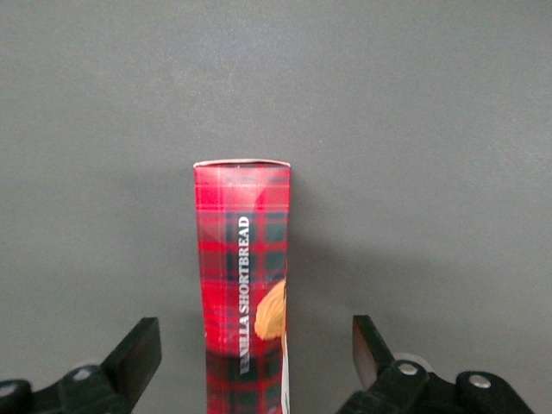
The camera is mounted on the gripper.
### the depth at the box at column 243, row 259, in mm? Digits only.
142

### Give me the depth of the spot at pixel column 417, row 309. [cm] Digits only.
25.1

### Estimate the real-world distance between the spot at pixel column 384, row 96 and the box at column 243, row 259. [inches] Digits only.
6.2

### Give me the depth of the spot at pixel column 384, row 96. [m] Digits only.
0.229

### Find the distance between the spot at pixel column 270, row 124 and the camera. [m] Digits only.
0.229

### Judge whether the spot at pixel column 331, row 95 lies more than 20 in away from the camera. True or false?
False.

